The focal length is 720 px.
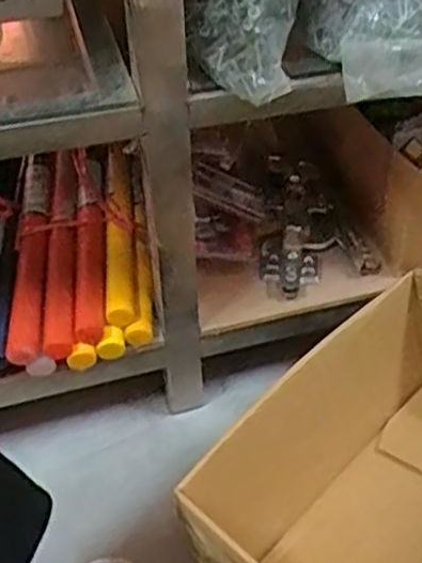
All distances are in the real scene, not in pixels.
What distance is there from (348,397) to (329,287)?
0.316 ft

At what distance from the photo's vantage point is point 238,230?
0.65 m

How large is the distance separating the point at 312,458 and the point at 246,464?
0.241 ft

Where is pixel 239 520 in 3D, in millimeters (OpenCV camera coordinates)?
(22, 179, 558)

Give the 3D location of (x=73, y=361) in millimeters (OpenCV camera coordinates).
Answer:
(-107, 62, 573)

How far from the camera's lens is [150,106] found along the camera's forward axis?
1.426 ft

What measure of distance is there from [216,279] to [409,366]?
20.1 centimetres

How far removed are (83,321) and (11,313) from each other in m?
0.06

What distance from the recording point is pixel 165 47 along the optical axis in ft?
1.36

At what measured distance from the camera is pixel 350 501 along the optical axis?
598 mm

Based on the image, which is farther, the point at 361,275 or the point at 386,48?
the point at 361,275

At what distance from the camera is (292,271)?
63.2 centimetres

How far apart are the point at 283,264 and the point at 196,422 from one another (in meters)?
0.17

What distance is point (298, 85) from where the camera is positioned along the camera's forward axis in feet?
1.49

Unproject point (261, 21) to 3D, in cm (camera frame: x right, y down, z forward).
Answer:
(2.9, -15.3, 41.4)

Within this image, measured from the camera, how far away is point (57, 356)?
568mm

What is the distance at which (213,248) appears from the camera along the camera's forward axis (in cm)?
63.6

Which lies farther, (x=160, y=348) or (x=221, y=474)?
(x=160, y=348)

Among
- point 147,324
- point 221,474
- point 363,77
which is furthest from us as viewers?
point 147,324

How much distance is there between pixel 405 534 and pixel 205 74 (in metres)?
0.37

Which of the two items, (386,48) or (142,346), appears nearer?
(386,48)

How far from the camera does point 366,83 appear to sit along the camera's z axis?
42.4 cm

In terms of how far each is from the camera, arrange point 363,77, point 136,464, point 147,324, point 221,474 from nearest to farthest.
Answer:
1. point 363,77
2. point 221,474
3. point 147,324
4. point 136,464
